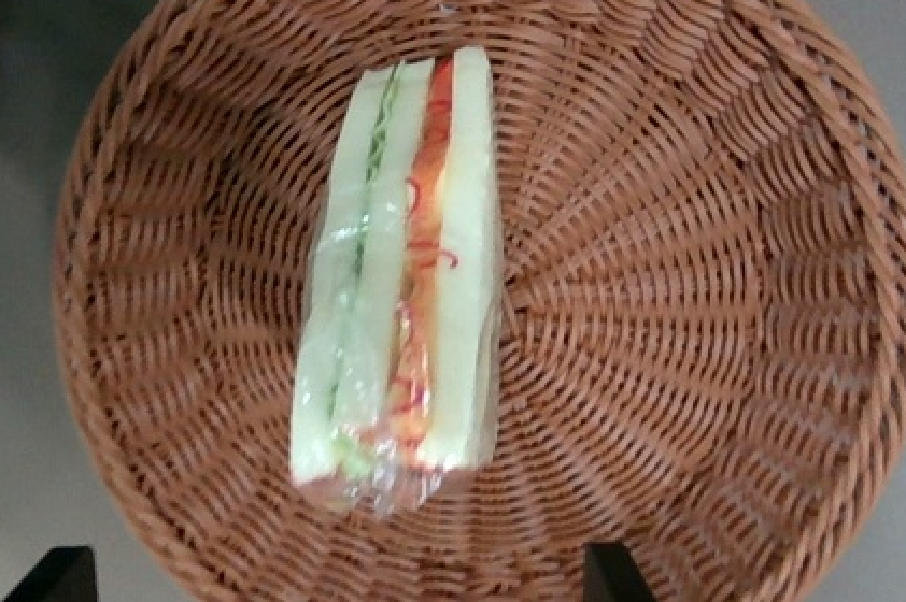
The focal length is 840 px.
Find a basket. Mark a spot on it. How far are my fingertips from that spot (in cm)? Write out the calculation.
Where the fingertips would meet: pixel (387, 557), depth ≈ 16.3 cm
Basket: pixel (722, 299), depth ≈ 30.3 cm
Forward = object depth - fingertip depth = 30.3 - 16.3 = 14.0 cm
Right of the fingertips ≈ 11.1 cm
Down from the fingertips ≈ -4.9 cm
Total distance = sqrt(forward^2 + right^2 + down^2) = sqrt(14.0^2 + 11.1^2 + (-4.9)^2) = 18.5 cm
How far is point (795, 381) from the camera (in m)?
0.29
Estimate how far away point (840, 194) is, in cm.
26.0
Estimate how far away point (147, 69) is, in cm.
27.2
